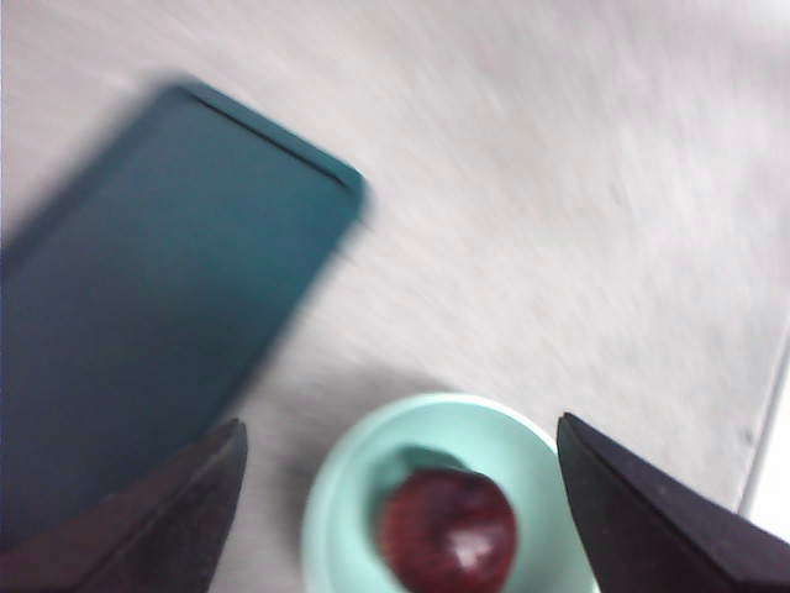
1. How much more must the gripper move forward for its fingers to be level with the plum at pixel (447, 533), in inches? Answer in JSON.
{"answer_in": 3.1}
